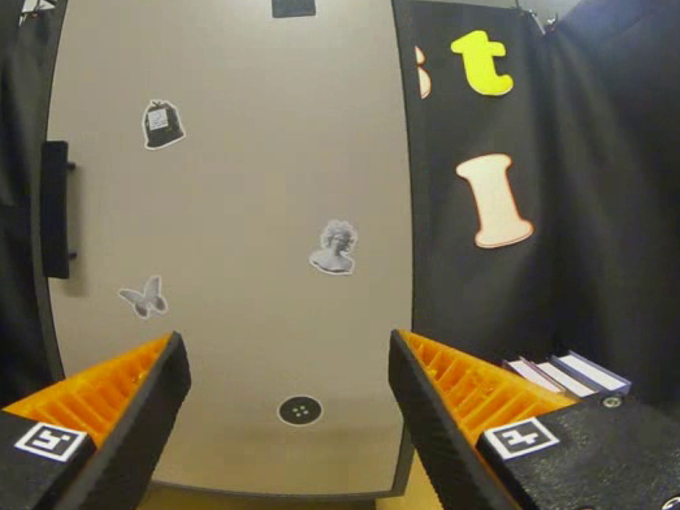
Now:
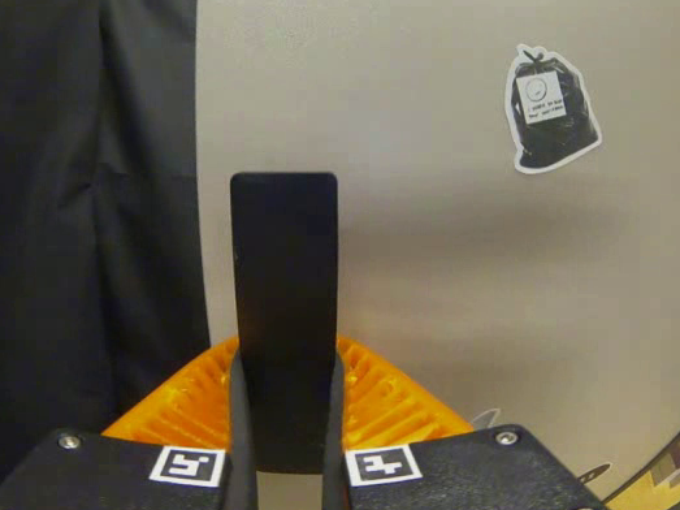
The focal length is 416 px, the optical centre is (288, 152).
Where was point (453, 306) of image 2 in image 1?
[136, 216]
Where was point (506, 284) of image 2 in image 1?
[160, 204]
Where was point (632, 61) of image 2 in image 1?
[226, 91]
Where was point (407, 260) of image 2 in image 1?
[113, 192]
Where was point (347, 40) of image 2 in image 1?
[95, 93]
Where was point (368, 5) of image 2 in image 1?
[105, 77]
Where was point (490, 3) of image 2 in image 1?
[156, 72]
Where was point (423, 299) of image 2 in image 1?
[122, 212]
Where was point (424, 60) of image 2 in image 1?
[124, 100]
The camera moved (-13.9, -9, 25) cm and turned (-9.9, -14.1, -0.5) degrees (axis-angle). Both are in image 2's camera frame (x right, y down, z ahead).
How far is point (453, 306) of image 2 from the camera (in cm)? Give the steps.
In image 1: (136, 216)
Lens distortion: too large to triangulate
Depth by eye ~ 19.1 cm
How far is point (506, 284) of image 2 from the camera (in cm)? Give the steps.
In image 1: (160, 204)
Lens distortion: too large to triangulate
Depth by eye ~ 18.3 cm
